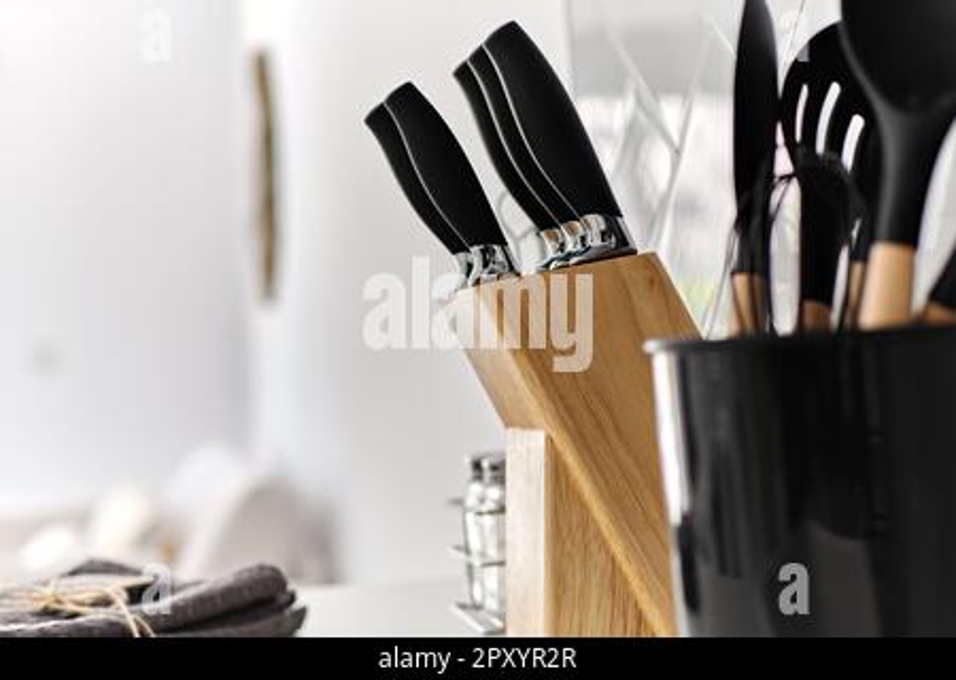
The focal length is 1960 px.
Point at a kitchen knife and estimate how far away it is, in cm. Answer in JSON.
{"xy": [559, 139], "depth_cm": 113.1}
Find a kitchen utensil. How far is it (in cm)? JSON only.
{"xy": [821, 166], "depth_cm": 105.8}
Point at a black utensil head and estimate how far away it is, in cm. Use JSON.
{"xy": [816, 92], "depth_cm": 111.0}
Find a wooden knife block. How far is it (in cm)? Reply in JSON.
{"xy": [583, 455], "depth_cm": 110.7}
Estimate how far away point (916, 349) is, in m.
0.892
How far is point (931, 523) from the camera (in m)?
0.901
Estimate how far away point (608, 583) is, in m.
1.122
